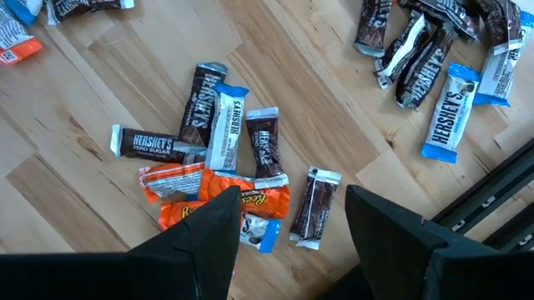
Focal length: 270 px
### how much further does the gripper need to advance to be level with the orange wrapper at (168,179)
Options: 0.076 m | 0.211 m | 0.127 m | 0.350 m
0.127 m

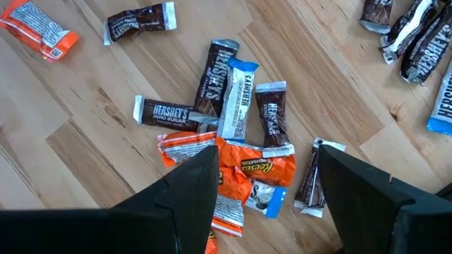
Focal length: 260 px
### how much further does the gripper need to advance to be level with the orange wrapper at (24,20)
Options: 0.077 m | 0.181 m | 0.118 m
0.181 m

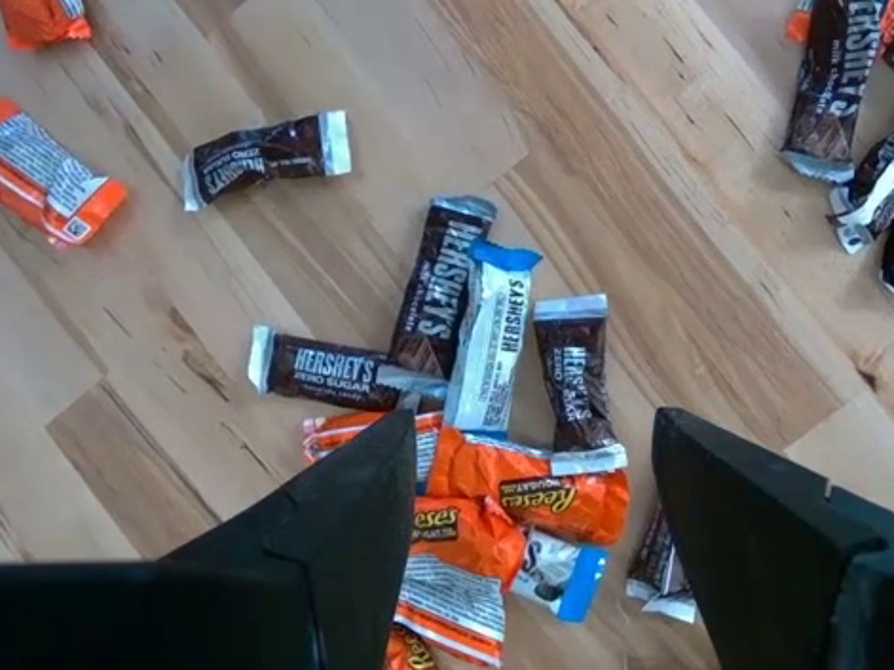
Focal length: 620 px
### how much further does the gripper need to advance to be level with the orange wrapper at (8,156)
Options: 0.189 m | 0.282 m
0.189 m

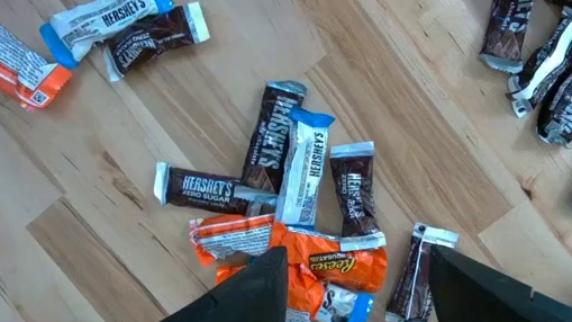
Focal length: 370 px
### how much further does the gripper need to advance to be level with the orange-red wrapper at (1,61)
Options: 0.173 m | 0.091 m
0.173 m

